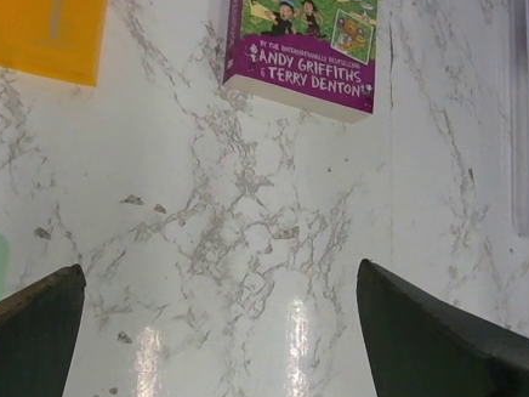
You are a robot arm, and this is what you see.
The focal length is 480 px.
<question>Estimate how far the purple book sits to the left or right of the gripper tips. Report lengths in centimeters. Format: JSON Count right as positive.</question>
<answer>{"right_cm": 6.8}</answer>
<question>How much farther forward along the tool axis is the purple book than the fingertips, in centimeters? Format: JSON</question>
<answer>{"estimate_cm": 29.5}</answer>
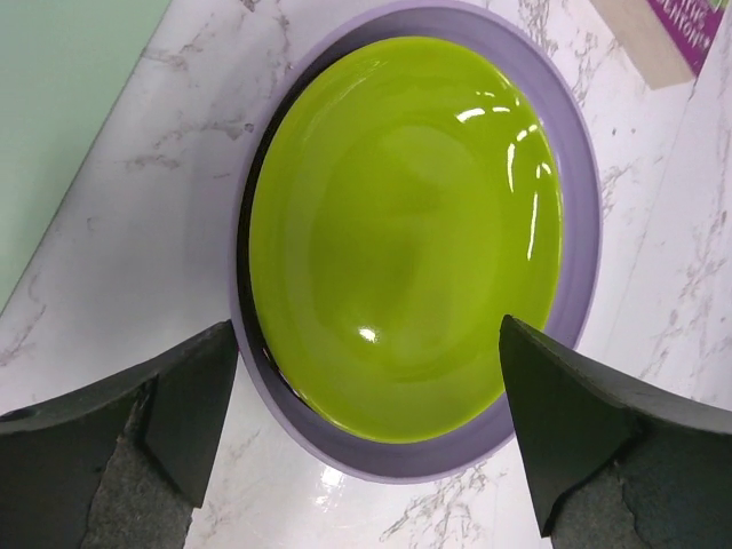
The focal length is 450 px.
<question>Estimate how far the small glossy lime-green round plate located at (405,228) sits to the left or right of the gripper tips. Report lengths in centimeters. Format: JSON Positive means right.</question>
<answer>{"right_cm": 1.5}</answer>
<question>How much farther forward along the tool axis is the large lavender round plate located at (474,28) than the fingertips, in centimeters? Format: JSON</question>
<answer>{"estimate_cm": 11.2}</answer>
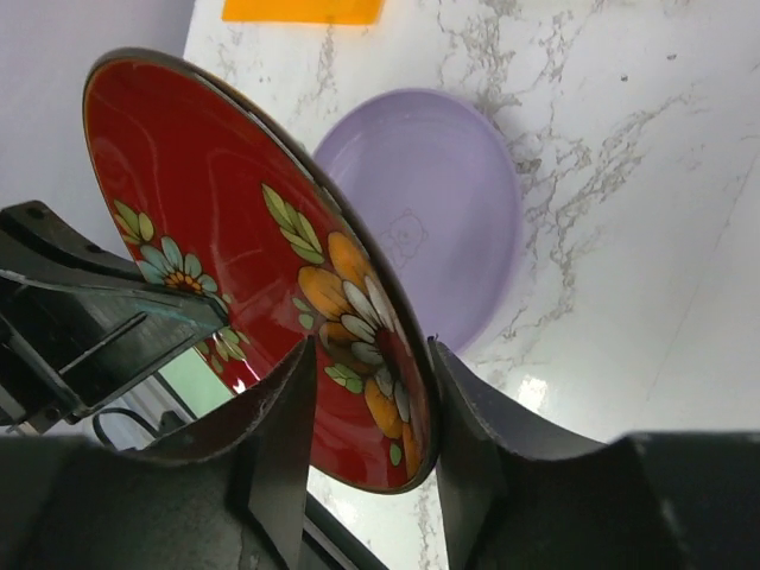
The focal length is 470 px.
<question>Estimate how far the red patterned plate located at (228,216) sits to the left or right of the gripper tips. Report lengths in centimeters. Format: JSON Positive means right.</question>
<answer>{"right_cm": -4.8}</answer>
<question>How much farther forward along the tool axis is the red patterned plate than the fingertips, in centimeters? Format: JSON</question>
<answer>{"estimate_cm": 3.7}</answer>
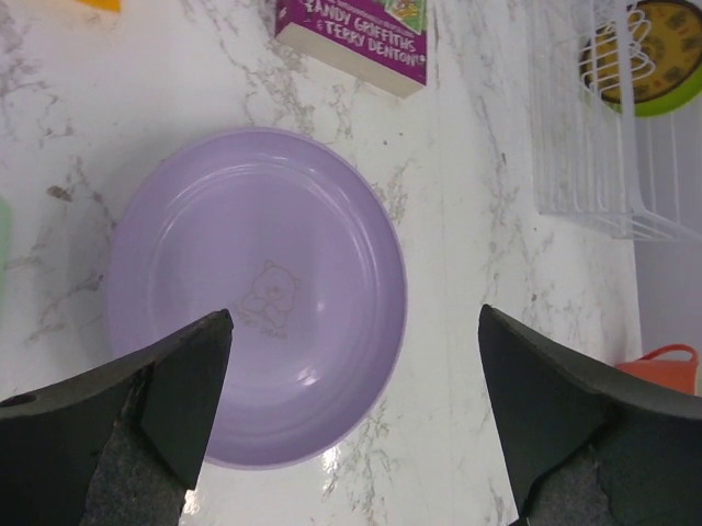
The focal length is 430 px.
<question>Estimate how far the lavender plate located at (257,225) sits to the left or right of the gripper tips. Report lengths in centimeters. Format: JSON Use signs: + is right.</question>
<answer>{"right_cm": -6.2}</answer>
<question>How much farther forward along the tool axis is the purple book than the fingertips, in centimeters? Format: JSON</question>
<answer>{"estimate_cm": 25.6}</answer>
